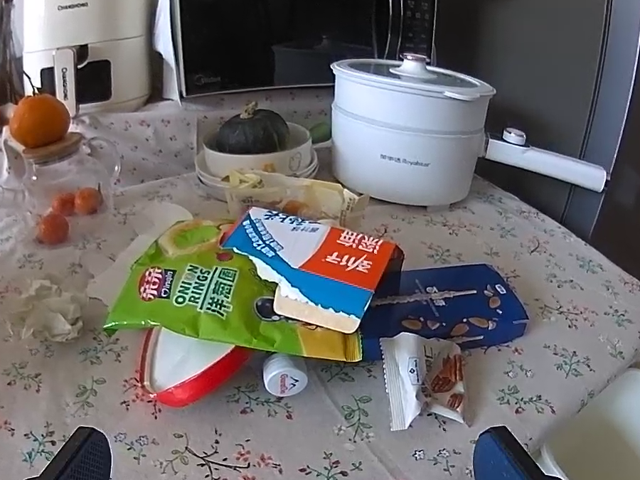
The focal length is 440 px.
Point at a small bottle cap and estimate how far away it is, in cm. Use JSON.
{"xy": [284, 375], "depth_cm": 32.4}
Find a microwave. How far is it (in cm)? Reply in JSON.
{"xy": [301, 18], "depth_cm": 63.2}
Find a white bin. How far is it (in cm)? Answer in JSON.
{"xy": [638, 466], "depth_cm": 41.8}
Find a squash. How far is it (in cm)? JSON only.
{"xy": [252, 146], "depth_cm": 58.3}
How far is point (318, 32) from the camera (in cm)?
65.9
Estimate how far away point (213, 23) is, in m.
0.587
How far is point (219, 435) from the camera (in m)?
0.326
